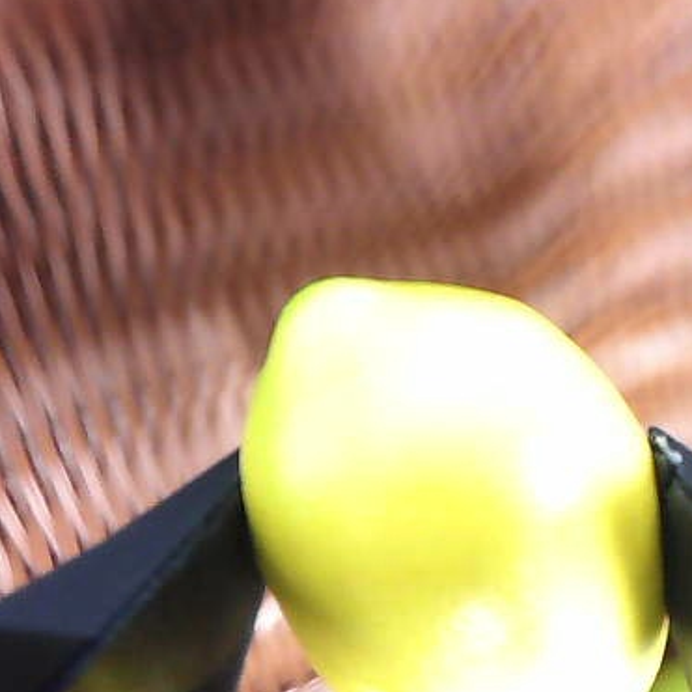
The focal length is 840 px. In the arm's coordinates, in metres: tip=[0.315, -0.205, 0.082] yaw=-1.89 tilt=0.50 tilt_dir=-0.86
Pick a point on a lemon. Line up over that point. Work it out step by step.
Lemon: pixel (456, 500)
Spot straight below the gripper: (459, 459)
Error right in the image ≈ -0.011 m
Error up in the image ≈ 0.001 m
Image right, in the arm's axes = (cos(yaw), sin(yaw)) = (cos(-1.89), sin(-1.89)) = (-0.314, -0.949)
Image up, in the arm's axes = (-sin(yaw), cos(yaw)) = (0.949, -0.314)
Move = error right * image right + error up * image up = -0.011 * (-0.314, -0.949) + 0.001 * (0.949, -0.314) = (0.004, 0.010) m
Goal = tip + move = (0.315, -0.205) + (0.004, 0.010) = (0.319, -0.195) m
Distance to move = sqrt(0.004^2 + 0.010^2) = 0.011 m
Lined up before moving (within 0.02 m)? 0.011 < 0.02, so yes
